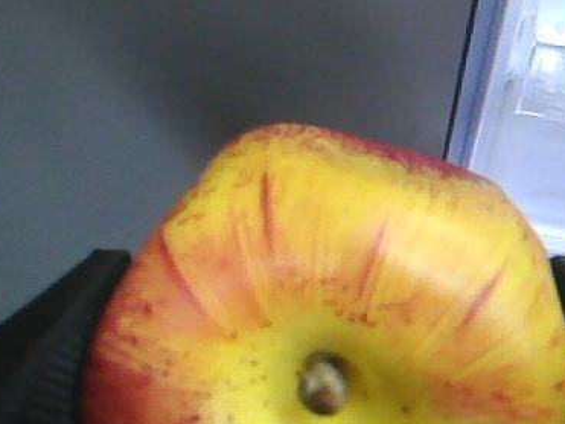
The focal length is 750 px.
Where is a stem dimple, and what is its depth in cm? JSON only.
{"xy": [323, 380], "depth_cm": 9.5}
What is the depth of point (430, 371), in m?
0.094
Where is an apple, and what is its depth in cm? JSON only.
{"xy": [334, 333], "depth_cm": 9.5}
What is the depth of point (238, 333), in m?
0.094
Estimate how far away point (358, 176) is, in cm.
10.3
